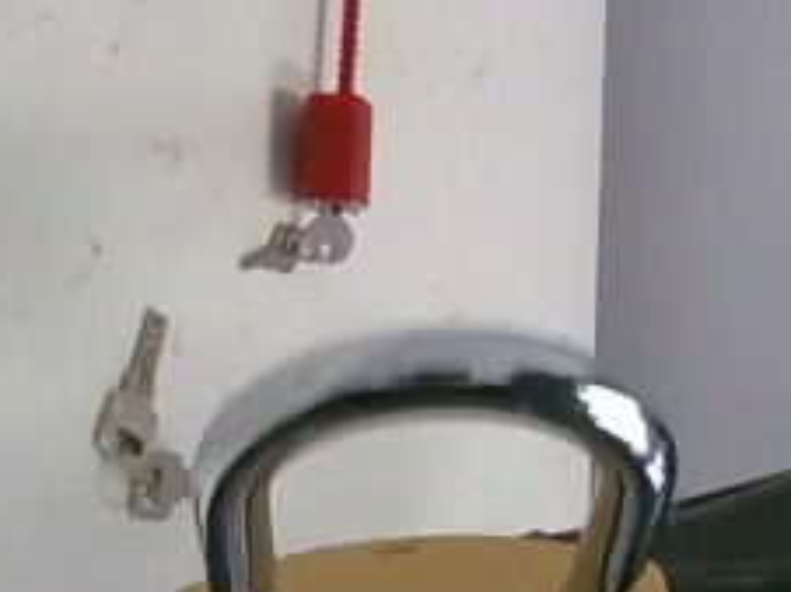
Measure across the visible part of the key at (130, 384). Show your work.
Actual size ≈ 3.1 cm
Edges: (123, 461), (135, 339)
Apparent size = √((135 − 123)² + (461 − 339)²) = 123 px
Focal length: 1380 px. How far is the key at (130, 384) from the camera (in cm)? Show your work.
Depth = focal length × actual size ÷ apparent size = 1380 × 3.1 ÷ 123 = 34.8 cm
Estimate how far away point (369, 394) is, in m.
0.108
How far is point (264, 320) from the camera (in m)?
0.403
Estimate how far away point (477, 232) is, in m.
0.556
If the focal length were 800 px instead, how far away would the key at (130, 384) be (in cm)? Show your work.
Depth = focal length × actual size ÷ apparent size = 800 × 3.1 ÷ 123 = 20.2 cm
